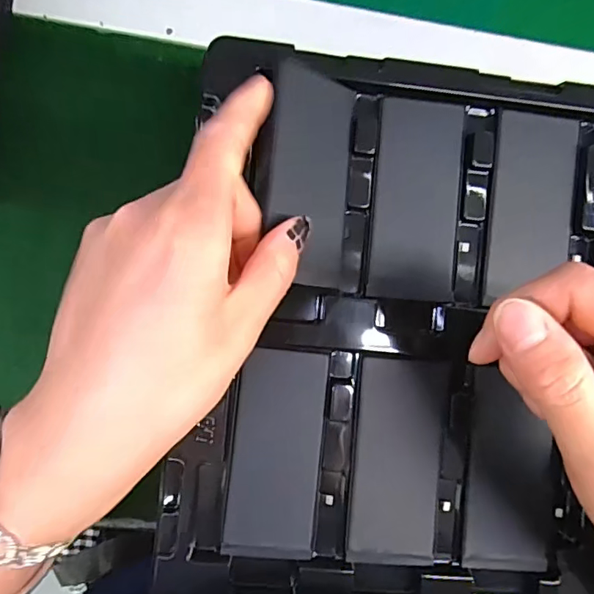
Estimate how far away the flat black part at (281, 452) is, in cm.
24.4
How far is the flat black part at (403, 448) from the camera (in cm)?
24.6
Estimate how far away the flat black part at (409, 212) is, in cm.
24.8
